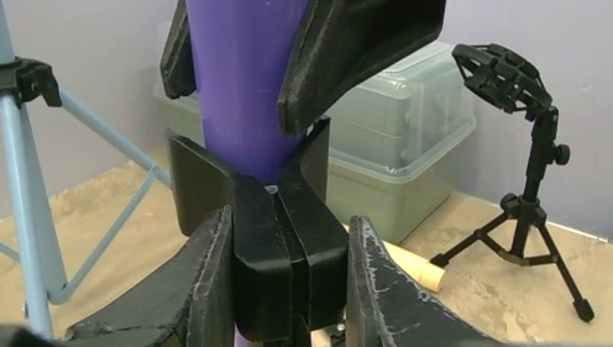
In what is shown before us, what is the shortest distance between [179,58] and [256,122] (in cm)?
3.0

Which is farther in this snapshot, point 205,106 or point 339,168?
point 339,168

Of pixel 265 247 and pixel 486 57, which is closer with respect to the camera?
pixel 265 247

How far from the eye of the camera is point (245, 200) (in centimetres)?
14.6

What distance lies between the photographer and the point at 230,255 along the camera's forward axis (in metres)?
0.121

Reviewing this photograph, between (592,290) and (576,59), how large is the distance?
278 mm

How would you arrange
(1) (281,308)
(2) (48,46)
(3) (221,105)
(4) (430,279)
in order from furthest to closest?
(2) (48,46) > (4) (430,279) > (3) (221,105) > (1) (281,308)

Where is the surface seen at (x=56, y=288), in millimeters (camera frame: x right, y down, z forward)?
(-230, 105, 504)

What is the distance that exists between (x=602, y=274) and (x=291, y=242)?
0.594 m

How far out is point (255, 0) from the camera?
0.430 feet

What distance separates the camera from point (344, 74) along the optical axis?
16.1cm

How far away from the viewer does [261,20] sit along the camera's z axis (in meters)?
0.135

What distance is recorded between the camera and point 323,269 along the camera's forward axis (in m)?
0.127

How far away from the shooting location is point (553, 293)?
577 millimetres

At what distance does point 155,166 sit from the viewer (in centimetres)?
55.5

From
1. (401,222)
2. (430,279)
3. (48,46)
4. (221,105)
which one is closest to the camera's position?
(221,105)

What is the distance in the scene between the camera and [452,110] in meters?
0.644

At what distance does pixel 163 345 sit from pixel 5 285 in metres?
0.611

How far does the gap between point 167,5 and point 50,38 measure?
190 mm

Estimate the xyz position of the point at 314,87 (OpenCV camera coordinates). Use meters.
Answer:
(0.002, -0.024, 0.147)

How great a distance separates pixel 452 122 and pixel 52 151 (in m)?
0.530

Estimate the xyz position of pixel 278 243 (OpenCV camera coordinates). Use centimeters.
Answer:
(-0.7, 1.7, 13.1)

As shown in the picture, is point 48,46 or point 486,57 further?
point 48,46
